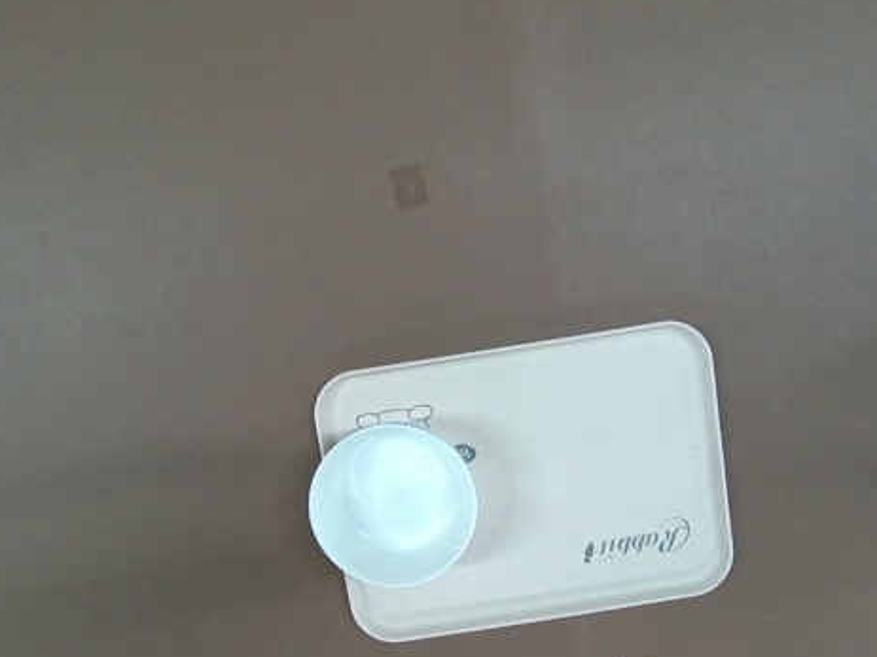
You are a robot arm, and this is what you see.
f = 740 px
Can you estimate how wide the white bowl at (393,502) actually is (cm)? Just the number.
12.0
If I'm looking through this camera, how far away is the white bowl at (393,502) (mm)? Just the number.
561
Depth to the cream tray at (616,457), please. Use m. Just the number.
0.572
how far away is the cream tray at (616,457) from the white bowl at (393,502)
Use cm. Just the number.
17.7
